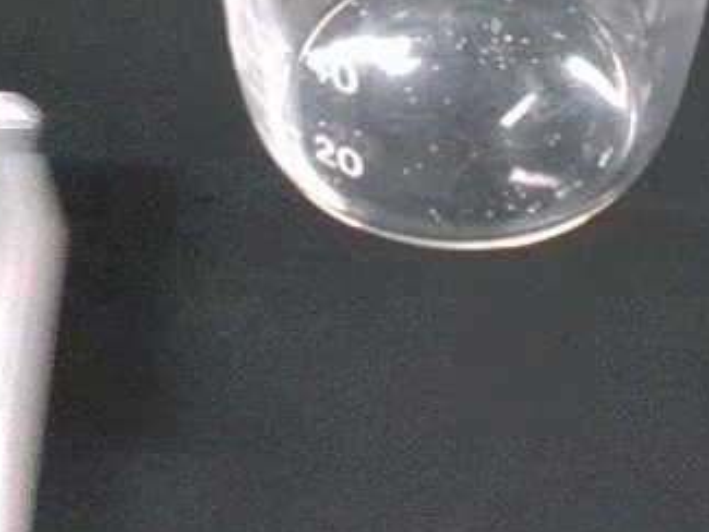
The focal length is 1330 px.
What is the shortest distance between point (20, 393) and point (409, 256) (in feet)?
0.587

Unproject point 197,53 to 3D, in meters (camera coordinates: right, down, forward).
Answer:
(-0.080, -0.109, 0.691)

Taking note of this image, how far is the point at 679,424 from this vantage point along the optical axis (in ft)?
1.766

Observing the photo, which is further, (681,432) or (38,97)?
(38,97)

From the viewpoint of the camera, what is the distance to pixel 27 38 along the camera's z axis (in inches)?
27.46

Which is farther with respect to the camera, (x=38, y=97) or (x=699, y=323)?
(x=38, y=97)

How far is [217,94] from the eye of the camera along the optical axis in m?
0.671

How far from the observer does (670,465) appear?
0.525 m

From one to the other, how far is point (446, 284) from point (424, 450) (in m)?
0.088

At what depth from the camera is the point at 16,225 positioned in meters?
0.498

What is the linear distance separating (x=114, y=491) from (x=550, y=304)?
0.200 meters

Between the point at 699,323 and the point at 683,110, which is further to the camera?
the point at 683,110

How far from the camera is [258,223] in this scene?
0.612 metres

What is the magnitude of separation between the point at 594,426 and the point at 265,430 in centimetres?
13.3

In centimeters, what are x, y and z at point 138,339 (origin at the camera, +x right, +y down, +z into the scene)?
(-9.0, 3.1, 56.7)

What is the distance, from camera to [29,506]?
1.683 ft

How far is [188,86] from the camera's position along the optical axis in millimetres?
674

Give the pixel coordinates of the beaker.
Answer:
[467,66]
